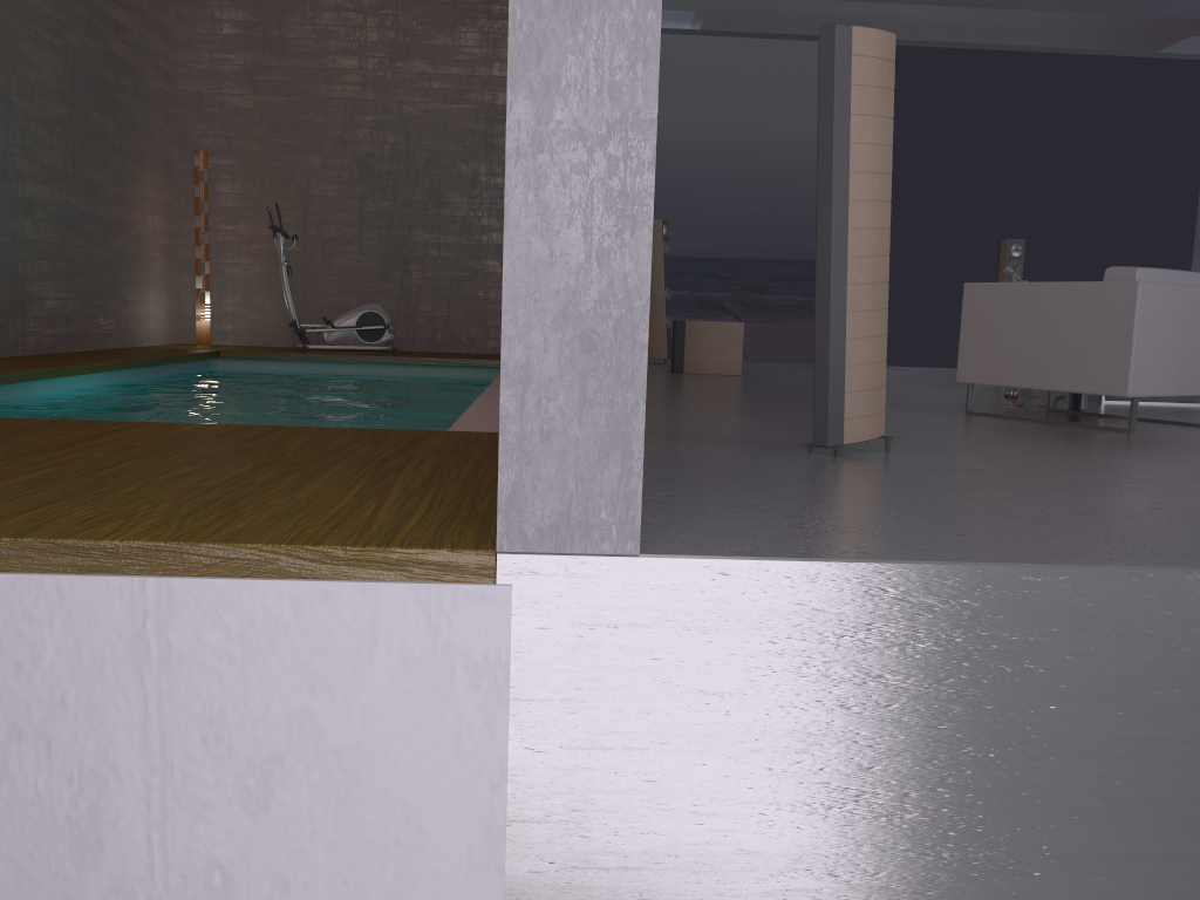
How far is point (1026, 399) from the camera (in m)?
6.48
